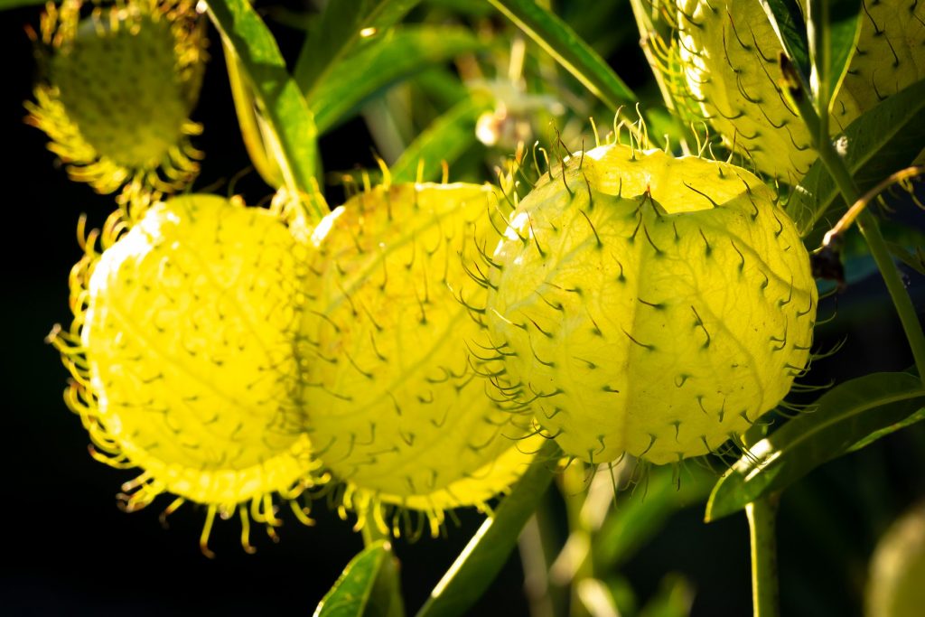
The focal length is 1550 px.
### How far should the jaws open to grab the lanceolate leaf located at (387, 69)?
11 millimetres.

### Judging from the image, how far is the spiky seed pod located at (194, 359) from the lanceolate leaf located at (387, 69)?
143 millimetres.

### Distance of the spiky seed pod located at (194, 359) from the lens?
269 millimetres.

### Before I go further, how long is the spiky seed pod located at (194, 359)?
62 millimetres.

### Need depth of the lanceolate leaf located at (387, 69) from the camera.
391 millimetres.

